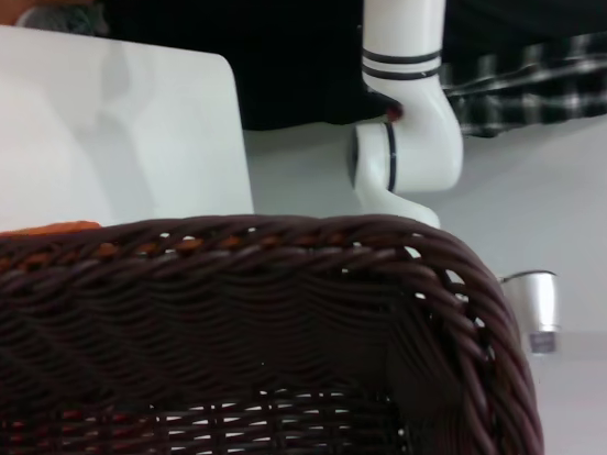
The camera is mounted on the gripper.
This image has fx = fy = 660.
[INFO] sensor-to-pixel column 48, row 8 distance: 139 centimetres
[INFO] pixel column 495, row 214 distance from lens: 110 centimetres
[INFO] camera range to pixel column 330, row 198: 118 centimetres
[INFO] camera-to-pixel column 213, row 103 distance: 76 centimetres
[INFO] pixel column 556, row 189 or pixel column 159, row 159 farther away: Pixel column 556, row 189
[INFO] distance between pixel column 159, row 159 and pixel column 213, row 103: 13 centimetres
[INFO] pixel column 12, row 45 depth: 50 centimetres
